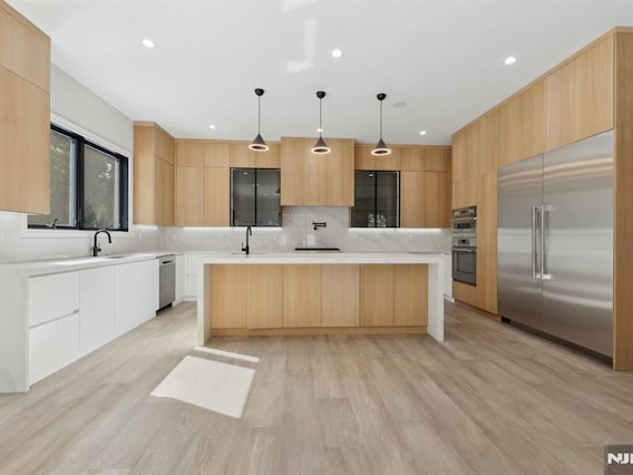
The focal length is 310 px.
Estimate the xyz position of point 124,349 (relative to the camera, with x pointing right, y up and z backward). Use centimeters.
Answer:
(-201, -117, -327)

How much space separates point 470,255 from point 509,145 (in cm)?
177

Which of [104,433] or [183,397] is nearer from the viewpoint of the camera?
[104,433]

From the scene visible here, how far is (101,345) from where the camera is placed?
3298 mm

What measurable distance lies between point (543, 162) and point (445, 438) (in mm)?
3208

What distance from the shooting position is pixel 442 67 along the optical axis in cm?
339

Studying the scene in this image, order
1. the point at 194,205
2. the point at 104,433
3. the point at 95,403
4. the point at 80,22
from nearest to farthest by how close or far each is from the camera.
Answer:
1. the point at 104,433
2. the point at 95,403
3. the point at 80,22
4. the point at 194,205

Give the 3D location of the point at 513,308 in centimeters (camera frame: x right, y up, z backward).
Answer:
(252, -91, -398)

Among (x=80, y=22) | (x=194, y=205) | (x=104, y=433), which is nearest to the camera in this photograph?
(x=104, y=433)

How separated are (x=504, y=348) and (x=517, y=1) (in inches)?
124

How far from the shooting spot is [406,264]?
3.78 m

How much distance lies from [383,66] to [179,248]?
4.95 m

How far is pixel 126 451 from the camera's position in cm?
170

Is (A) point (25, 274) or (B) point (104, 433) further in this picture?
(A) point (25, 274)

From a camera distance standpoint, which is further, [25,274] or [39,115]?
[39,115]

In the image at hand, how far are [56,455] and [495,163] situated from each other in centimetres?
531

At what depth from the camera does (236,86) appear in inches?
150

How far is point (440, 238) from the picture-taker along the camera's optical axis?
6.45 m

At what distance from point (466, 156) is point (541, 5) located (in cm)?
292

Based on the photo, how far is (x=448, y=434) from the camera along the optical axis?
6.04 ft

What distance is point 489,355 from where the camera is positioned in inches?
122

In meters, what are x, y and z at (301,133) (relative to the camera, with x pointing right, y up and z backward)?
(-0.27, 1.87, -5.59)

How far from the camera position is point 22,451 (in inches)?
67.2
